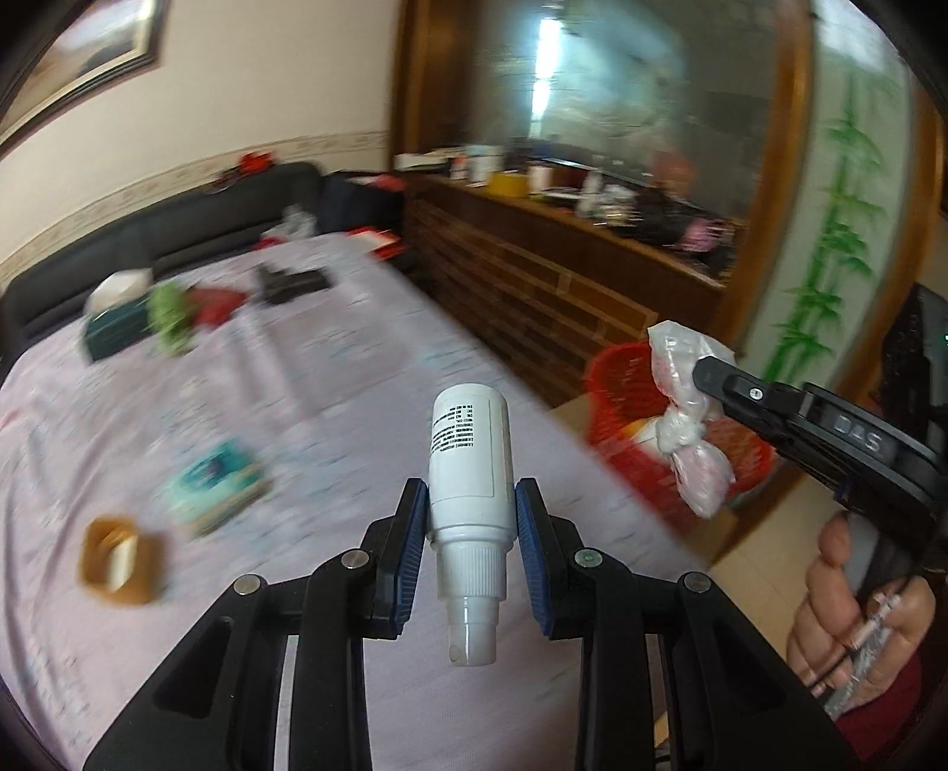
the white spray bottle width = 2.6 centimeters
less depth (the green cloth vs the teal tissue pack) = The teal tissue pack
closest to lens, the white spray bottle or the pink flowered bedspread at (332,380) = The white spray bottle
